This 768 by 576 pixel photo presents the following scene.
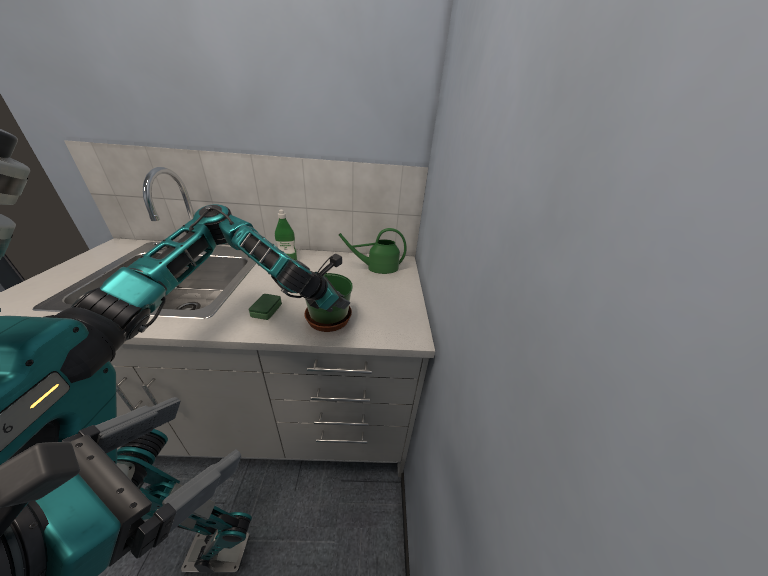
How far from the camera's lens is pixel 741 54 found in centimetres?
15.2

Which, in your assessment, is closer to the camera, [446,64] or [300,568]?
[446,64]

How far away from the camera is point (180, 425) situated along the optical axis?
1.076m

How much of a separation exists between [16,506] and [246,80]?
1.187 metres

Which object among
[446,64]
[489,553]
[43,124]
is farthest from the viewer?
[43,124]

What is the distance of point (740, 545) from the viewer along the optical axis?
0.142 meters

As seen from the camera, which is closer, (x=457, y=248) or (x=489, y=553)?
(x=489, y=553)

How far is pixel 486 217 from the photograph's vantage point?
493 millimetres

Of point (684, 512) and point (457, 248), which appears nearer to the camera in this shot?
point (684, 512)

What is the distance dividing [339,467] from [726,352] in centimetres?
152.3

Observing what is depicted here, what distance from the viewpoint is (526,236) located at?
1.178 ft

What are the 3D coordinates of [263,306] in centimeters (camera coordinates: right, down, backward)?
(-38.4, 5.9, -86.7)

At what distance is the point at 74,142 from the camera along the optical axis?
104.1 centimetres

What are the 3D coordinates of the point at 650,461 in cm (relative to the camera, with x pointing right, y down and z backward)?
(18.5, 12.0, -18.8)

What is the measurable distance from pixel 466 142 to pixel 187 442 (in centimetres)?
151.0

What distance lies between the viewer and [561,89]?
0.305 m

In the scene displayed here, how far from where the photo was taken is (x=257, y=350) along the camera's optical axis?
858 millimetres

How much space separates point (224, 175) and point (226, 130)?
0.168 metres

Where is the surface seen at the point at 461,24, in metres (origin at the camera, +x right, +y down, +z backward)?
(0.208, -0.708, -0.731)

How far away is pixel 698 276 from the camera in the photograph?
6.56 inches

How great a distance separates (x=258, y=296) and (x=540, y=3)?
38.38 inches

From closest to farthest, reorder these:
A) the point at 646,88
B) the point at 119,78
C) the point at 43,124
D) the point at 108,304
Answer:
the point at 646,88 < the point at 108,304 < the point at 119,78 < the point at 43,124

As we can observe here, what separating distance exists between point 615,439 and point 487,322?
0.256m
